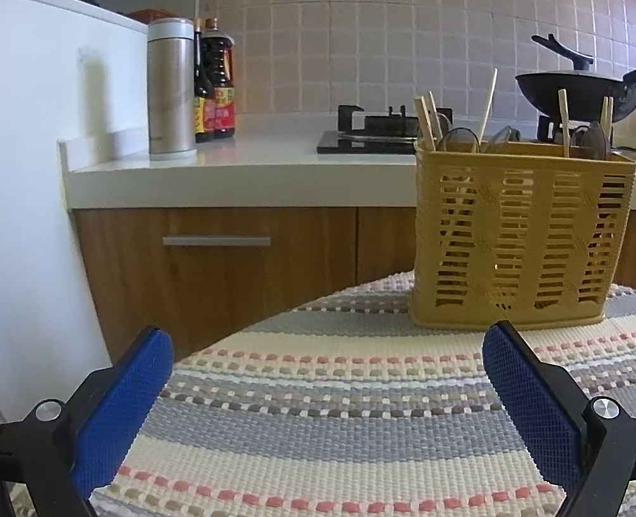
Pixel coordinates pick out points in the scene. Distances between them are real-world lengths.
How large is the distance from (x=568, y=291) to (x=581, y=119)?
1.904ft

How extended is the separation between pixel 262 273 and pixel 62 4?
478 millimetres

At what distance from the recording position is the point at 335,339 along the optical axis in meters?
0.308

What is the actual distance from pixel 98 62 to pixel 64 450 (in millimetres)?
621

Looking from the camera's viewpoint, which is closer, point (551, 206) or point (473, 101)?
point (551, 206)

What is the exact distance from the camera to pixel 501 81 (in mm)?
904

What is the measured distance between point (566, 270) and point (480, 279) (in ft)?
0.249

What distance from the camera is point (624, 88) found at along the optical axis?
20.23 inches

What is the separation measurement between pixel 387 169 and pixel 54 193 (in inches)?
17.06

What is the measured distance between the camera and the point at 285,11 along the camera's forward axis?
86.5 centimetres

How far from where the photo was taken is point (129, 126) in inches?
24.22

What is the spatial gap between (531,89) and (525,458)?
75.8cm

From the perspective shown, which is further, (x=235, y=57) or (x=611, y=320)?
(x=235, y=57)

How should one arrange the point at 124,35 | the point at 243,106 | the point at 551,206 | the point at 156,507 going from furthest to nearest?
the point at 243,106 → the point at 124,35 → the point at 551,206 → the point at 156,507

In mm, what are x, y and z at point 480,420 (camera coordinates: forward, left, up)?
(213, -99, -103)

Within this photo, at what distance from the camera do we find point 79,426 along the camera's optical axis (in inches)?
2.58

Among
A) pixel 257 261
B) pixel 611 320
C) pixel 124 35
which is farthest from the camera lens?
pixel 124 35

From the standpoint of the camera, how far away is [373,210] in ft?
1.492

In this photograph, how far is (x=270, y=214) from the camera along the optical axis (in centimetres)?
46.0

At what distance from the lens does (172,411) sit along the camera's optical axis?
0.762 ft

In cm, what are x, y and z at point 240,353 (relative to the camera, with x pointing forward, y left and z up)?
(29.3, 6.0, -7.5)

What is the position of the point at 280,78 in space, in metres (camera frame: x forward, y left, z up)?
(0.935, 0.100, 0.466)

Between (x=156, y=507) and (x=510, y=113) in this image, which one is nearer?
(x=156, y=507)
